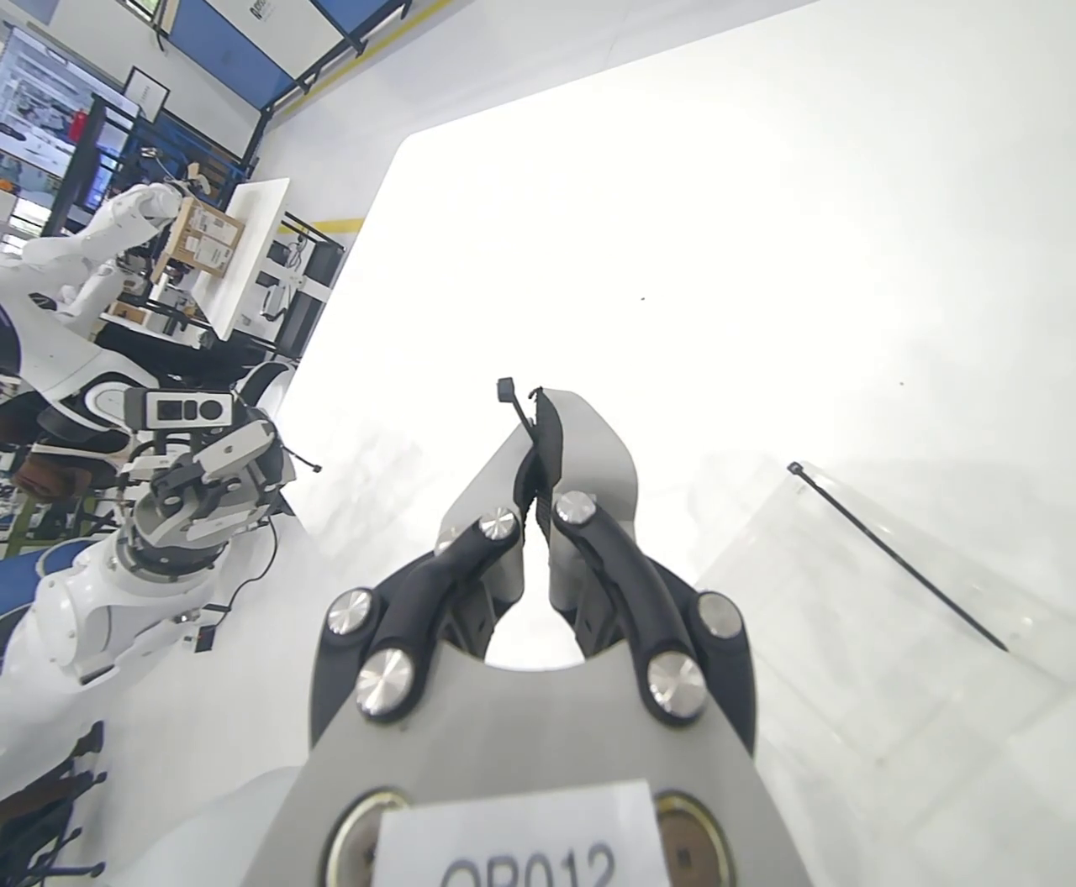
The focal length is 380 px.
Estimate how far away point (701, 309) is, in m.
0.25
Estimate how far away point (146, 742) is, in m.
2.44
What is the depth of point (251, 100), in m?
3.72
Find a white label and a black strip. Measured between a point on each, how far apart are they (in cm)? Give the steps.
White label: pixel (595, 836), depth ≈ 4.3 cm
Black strip: pixel (793, 469), depth ≈ 17.2 cm
Gap in the image plane ≈ 11.0 cm
Depth gap = 17.2 − 4.3 = 12.9 cm
Straight-line distance = √(gap in the image plane² + depth gap²) = √(11.0² + 12.9²) = 17.0 cm
